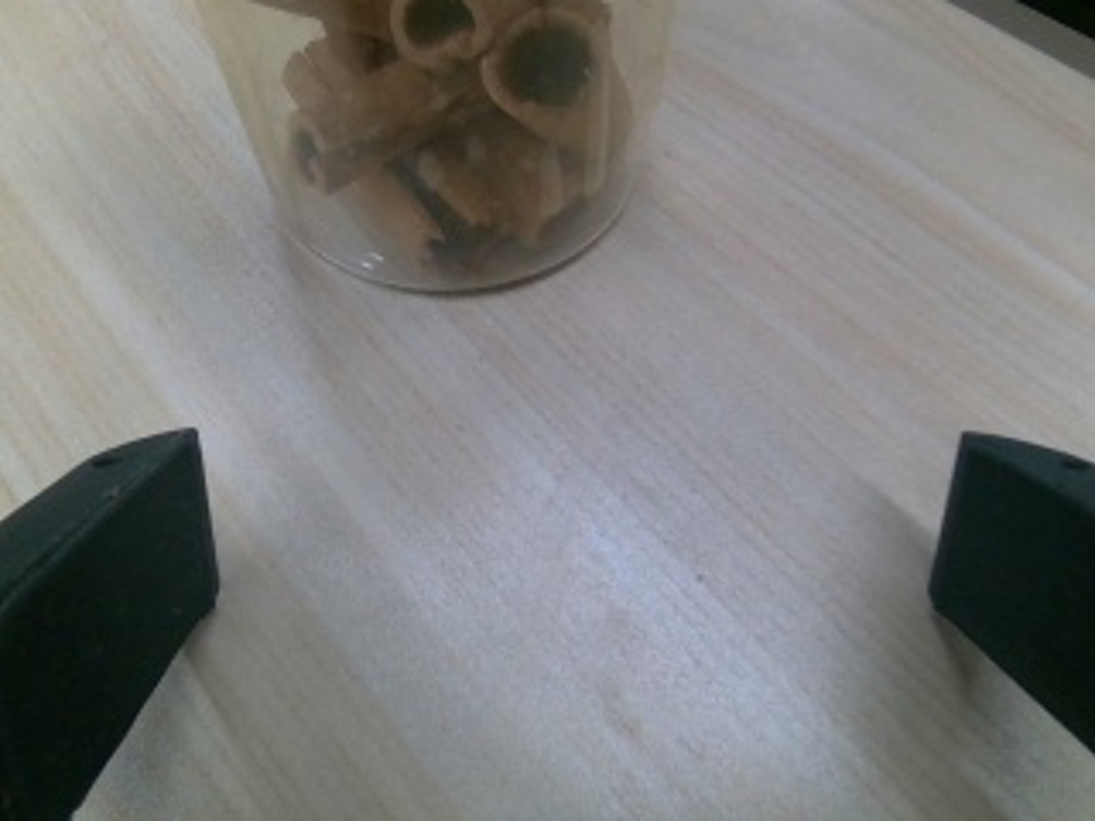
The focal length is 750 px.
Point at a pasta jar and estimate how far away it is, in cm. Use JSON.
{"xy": [443, 114], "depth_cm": 9.4}
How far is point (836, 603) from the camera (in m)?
0.096
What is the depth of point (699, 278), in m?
0.120
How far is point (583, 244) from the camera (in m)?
0.120
